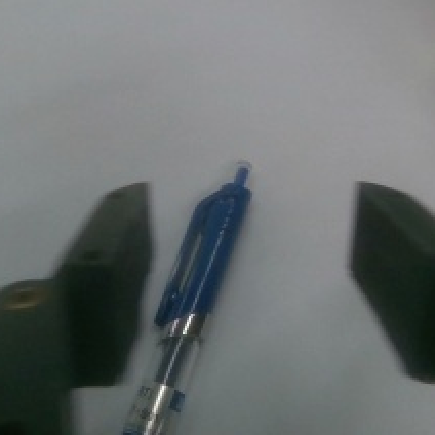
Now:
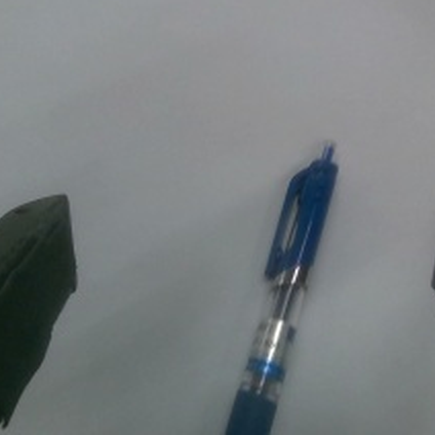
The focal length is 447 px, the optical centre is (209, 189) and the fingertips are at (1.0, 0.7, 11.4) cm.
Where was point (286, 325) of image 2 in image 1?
[170, 390]
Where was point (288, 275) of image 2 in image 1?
[179, 325]
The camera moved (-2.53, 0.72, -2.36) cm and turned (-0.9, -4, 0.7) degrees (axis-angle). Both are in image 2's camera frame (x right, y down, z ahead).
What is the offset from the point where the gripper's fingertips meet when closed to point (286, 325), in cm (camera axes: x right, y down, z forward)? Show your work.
Same point in image 1: (170, 390)
Lens distortion: small
With the camera's turn undone = (170, 390) rotated by (0.9, 4, -0.7) degrees = (204, 381)
Parallax in x = 204 - 286 = -82 px
Pixels from centre = 204 - 209 = -5 px
Depth = (focal length × move right - pixels from centre × move ahead) / parallax = (447 × (-2.53) - (-5) × (-2.36)) / (-82) = (-1130.91 - 11.8) / (-82) = -1142.71 / (-82) = 13.9 cm
Right of the camera = (x - centre x) × depth / focal length = (286 - 209) × 13.9 / 447 = 2.4 cm
Down from the camera = (y - centre y) × depth / focal length = (325 - 189) × 13.9 / 447 = 4.2 cm
Offset = (right, down, depth) - fingertips = (2.4, 4.2, 13.9) - (1.0, 0.7, 11.4) = (1.4, 3.5, 2.5) cm
Would closing now pinch that exact spot? no
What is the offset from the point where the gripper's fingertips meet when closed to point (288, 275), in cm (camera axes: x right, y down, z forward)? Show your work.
Same point in image 1: (179, 325)
Lens distortion: small
With the camera's turn undone = (179, 325) rotated by (0.9, 4, -0.7) degrees = (212, 317)
Parallax in x = 212 - 288 = -76 px
Pixels from centre = 212 - 209 = 3 px
Depth = (focal length × move right - pixels from centre × move ahead) / parallax = (447 × (-2.53) - 3 × (-2.36)) / (-76) = (-1130.91 - (-7.08)) / (-76) = -1123.83 / (-76) = 14.8 cm
Right of the camera = (x - centre x) × depth / focal length = (288 - 209) × 14.8 / 447 = 2.6 cm
Down from the camera = (y - centre y) × depth / focal length = (275 - 189) × 14.8 / 447 = 2.8 cm
Offset = (right, down, depth) - fingertips = (2.6, 2.8, 14.8) - (1.0, 0.7, 11.4) = (1.6, 2.1, 3.4) cm
Would closing now pinch that exact spot? no
